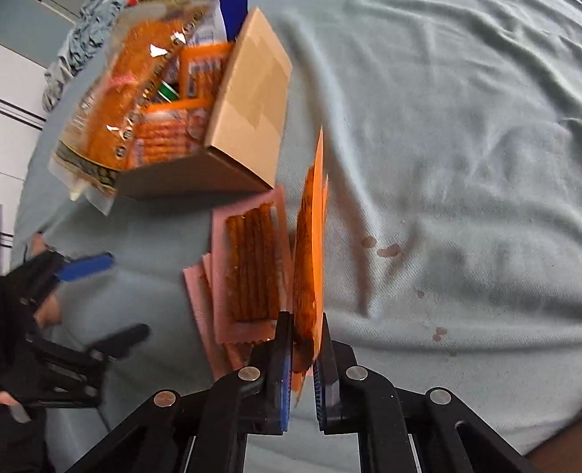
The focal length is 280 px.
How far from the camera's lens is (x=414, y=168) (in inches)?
6.83

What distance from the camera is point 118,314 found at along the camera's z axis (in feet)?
0.799

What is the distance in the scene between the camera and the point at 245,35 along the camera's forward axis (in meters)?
0.143

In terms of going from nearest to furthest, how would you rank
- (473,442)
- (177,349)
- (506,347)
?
(473,442), (506,347), (177,349)

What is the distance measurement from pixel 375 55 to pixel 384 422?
0.252m

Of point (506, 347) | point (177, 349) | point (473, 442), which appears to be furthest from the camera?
point (177, 349)

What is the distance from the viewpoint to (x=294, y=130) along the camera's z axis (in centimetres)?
21.4

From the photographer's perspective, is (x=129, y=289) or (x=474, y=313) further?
(x=129, y=289)

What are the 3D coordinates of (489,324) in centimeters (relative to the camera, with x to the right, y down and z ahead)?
(12.6, 5.4, 13.7)

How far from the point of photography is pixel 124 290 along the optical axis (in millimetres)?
249

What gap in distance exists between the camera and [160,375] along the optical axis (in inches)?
7.24

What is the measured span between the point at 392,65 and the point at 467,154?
0.324 feet

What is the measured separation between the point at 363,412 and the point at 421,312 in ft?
0.368

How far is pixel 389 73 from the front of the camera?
189 millimetres

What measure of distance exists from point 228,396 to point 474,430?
0.226ft

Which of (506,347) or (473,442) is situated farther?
(506,347)

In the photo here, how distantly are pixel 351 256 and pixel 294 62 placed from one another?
19.0 centimetres

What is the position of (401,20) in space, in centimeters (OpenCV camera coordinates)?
(10.3, -21.1, 19.2)

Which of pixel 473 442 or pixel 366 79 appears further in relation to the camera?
pixel 366 79

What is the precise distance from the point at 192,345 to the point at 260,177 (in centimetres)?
12.5

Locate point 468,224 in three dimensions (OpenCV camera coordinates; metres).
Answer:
(0.114, -0.009, 0.153)

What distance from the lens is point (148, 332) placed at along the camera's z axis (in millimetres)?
206

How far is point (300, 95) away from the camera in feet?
0.714
